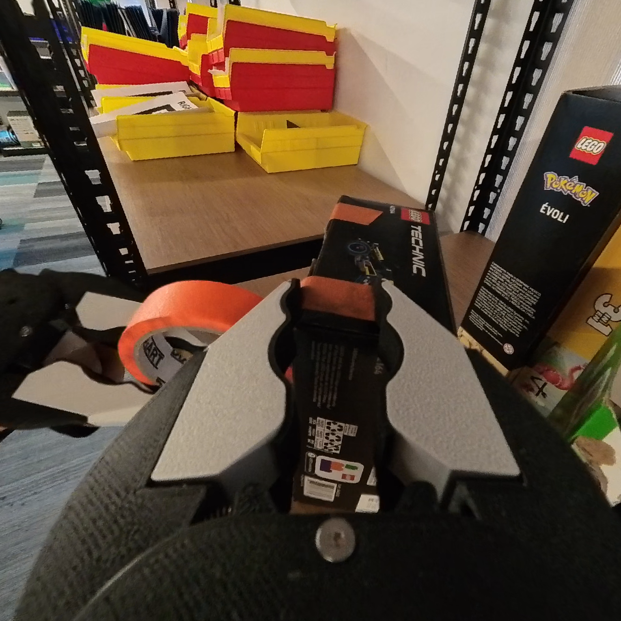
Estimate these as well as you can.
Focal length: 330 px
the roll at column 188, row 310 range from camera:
15 centimeters
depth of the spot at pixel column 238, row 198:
71 centimeters
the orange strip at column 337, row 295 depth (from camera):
15 centimeters
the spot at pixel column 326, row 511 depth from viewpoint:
25 centimeters
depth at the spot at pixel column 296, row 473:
22 centimeters
